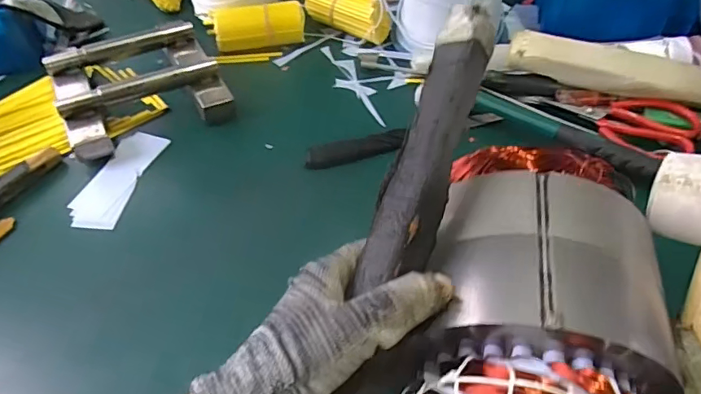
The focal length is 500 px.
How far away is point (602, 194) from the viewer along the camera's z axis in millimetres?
295

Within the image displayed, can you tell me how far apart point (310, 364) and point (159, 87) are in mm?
447

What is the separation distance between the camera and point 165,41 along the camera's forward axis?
629 mm

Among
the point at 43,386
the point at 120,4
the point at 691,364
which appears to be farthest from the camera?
the point at 120,4

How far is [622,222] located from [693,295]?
0.219 feet

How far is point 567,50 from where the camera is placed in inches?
21.45

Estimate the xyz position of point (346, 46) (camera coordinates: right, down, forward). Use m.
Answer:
(-0.006, -0.196, 0.665)

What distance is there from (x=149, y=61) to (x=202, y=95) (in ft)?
0.54

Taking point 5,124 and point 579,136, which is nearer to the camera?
point 579,136

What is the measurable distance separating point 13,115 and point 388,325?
0.57 metres

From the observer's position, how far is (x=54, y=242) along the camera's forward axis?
461 millimetres

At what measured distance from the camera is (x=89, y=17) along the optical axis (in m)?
0.72

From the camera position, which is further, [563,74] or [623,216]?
[563,74]

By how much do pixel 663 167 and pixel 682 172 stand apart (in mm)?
11

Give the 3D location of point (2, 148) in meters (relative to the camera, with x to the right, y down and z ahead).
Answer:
(-0.388, -0.053, 0.548)

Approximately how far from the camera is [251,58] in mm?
636

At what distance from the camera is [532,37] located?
1.816ft

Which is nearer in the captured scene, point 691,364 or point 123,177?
point 691,364

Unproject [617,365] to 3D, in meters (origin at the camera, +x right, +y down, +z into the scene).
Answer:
(0.135, 0.086, 0.253)

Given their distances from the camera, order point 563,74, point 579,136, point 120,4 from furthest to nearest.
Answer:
point 120,4, point 563,74, point 579,136

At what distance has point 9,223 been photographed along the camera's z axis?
1.581 ft

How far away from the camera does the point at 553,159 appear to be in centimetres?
32.5

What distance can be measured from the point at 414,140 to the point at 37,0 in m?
0.57
